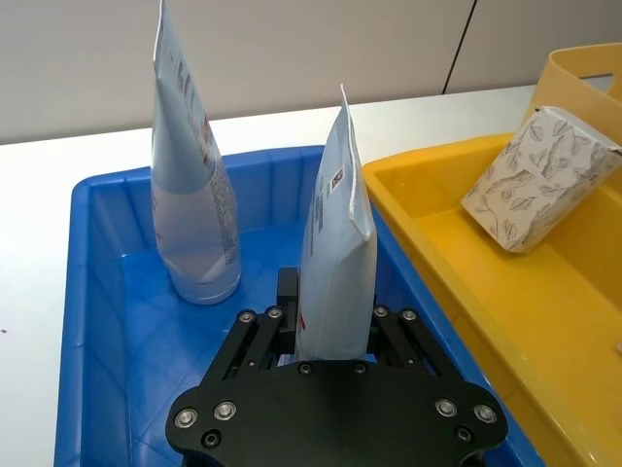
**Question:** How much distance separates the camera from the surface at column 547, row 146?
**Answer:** 274 mm

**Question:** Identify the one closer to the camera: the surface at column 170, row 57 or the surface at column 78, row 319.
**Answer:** the surface at column 170, row 57

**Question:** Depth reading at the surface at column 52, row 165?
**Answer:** 304 mm

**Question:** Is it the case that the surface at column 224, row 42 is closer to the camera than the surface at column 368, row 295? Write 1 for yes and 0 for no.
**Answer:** 0

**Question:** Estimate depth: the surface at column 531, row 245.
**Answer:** 300 mm

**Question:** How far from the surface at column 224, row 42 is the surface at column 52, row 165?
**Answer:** 174 mm

